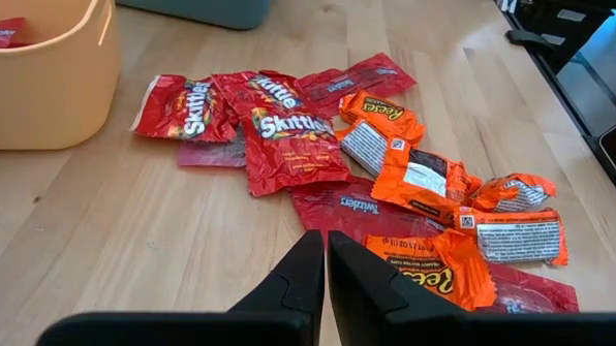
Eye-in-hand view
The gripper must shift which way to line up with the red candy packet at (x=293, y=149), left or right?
left
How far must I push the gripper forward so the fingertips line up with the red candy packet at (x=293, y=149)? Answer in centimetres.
12.3 centimetres
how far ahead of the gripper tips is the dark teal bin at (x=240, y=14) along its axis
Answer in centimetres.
26.8 centimetres
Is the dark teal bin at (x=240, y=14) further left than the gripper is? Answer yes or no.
yes
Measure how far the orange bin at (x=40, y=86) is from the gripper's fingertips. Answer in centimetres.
17.1 centimetres
